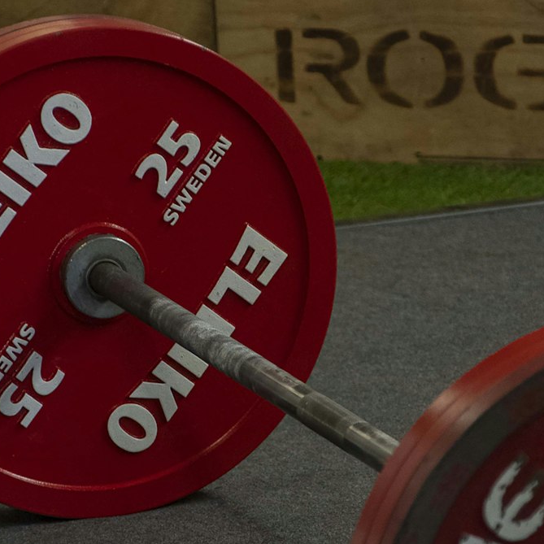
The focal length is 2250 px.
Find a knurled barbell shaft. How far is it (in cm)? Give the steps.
Pixel: (243, 366)
Edges: (92, 268), (387, 456)
Apparent span = sqrt((387 - 92)^2 + (456 - 268)^2) = 350 px
Actual span ≈ 28.0 cm
Distance = focal length * actual span / apparent span = 2250 * 28.0 / 350 = 180.0 cm
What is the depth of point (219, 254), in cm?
207.0
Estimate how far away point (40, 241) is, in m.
2.011
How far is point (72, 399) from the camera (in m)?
2.046
